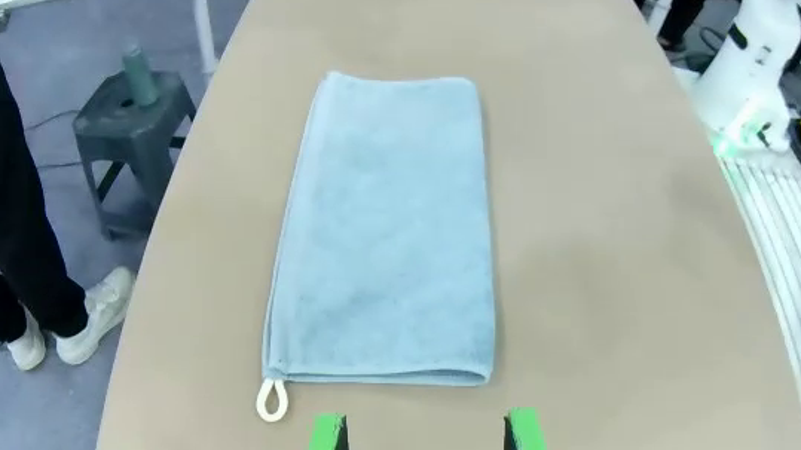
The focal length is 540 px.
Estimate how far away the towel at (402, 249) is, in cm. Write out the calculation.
True size ≈ 17.9 cm
Edge pixels: (278, 245), (490, 253)
Size in the image = sqrt((490 - 278)^2 + (253 - 245)^2) = 212 px
Depth = focal length * true size / size in the image = 540 * 17.9 / 212 = 45.6 cm
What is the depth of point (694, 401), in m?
0.41
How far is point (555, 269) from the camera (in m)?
0.46
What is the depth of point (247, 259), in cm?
43.1
